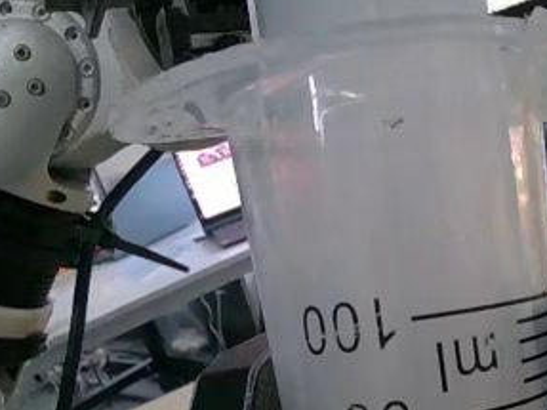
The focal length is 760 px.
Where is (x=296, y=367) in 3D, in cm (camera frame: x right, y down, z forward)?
(0.2, 1.7, 7.7)

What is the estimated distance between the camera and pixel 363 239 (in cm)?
7.3

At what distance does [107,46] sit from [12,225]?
71mm

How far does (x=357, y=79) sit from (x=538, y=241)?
2.5cm

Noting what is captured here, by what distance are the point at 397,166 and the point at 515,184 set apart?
13 millimetres

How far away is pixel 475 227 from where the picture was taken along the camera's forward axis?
0.239 feet

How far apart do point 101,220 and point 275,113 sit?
0.770 ft

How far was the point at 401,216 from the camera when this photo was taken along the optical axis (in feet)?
0.239

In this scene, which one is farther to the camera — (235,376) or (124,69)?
(124,69)

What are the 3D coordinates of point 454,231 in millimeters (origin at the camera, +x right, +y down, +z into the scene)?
(18, 3, 72)

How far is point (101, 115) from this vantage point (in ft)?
0.907

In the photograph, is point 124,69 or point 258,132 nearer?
point 258,132

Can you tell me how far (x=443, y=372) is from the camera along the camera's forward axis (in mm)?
70

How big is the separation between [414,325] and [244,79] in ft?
0.097

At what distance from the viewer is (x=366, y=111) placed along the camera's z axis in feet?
0.244

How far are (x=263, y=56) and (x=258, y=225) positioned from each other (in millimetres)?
17

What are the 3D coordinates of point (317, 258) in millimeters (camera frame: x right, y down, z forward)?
(4, 5, 75)

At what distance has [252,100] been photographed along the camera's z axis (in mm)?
79

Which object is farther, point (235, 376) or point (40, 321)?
point (40, 321)

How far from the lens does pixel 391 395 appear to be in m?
0.071

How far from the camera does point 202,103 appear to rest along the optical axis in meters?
0.082
